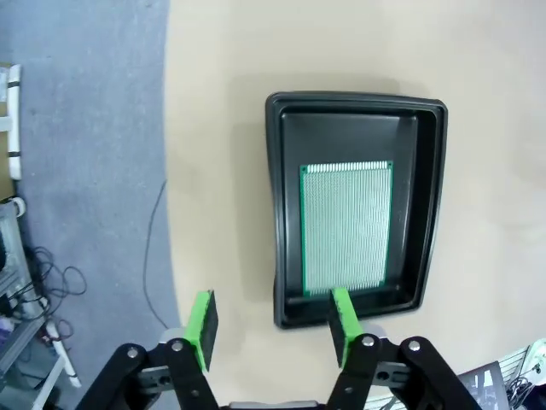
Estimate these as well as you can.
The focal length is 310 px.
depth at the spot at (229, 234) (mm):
248
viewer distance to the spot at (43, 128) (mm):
969
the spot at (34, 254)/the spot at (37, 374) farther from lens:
spot at (37, 374)
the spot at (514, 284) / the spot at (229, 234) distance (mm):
371
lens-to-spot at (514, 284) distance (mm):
312
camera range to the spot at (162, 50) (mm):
956
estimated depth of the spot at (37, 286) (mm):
1106
